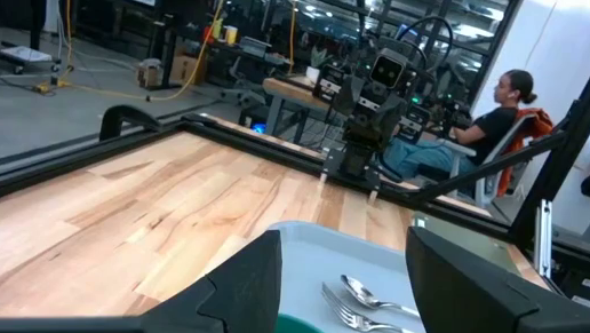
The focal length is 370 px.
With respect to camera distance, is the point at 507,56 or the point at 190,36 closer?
the point at 507,56

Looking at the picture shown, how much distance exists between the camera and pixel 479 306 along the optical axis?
6.6 cm

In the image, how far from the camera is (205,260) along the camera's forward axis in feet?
1.308

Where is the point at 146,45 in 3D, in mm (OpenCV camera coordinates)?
(-2071, -1694, 5316)

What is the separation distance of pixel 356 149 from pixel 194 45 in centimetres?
482.9

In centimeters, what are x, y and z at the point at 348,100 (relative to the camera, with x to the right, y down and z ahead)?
(8.2, -10.1, 56.9)

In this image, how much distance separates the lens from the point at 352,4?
14.681 ft

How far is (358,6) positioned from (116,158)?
4.439m

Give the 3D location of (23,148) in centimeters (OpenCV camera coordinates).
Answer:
(-179.5, -11.9, 250.4)

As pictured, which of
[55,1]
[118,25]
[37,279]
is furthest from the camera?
[118,25]

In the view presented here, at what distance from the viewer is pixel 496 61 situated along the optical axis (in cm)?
395.9

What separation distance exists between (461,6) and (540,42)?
1.003 meters

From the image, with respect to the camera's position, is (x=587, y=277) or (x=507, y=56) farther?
(x=507, y=56)

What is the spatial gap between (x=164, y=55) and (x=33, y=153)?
9.689 ft

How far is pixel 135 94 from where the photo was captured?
4.502 meters

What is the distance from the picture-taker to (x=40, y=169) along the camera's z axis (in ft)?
1.479

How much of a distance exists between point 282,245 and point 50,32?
5495mm

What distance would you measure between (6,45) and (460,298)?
217.26 inches

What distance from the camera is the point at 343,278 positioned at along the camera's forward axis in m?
0.412

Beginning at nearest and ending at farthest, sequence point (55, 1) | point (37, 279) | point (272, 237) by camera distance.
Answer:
point (272, 237) → point (37, 279) → point (55, 1)

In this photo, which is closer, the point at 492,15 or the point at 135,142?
the point at 135,142

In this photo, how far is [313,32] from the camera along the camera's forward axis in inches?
177.35

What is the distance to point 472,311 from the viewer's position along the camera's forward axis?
2.70 inches
